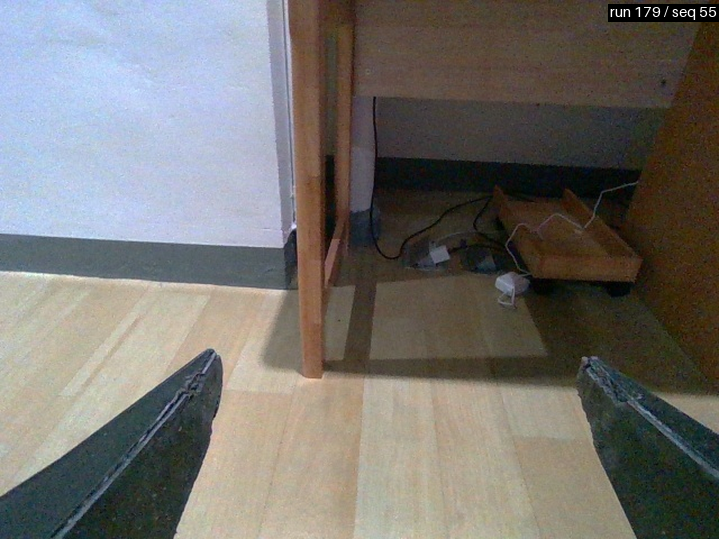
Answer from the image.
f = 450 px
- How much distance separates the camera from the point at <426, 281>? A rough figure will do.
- 1082 millimeters
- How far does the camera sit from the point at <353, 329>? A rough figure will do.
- 921 millimeters
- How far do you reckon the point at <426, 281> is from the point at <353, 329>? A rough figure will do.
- 256 millimeters
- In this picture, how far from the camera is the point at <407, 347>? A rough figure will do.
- 884 millimeters
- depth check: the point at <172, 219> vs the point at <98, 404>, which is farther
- The point at <172, 219>
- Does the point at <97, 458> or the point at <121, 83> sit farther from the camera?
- The point at <121, 83>
